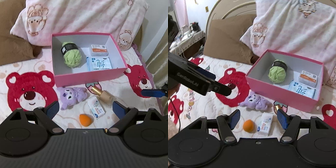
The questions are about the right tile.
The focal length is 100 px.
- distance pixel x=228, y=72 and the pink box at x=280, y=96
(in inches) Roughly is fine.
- 15 in.
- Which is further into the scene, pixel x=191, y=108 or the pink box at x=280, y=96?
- Pixel x=191, y=108.
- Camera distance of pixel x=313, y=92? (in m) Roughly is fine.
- 0.35 m.
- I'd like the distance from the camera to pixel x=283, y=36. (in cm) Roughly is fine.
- 40 cm.
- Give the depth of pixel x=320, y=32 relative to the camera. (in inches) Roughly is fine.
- 11 in.
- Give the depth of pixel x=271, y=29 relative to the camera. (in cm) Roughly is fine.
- 41 cm.
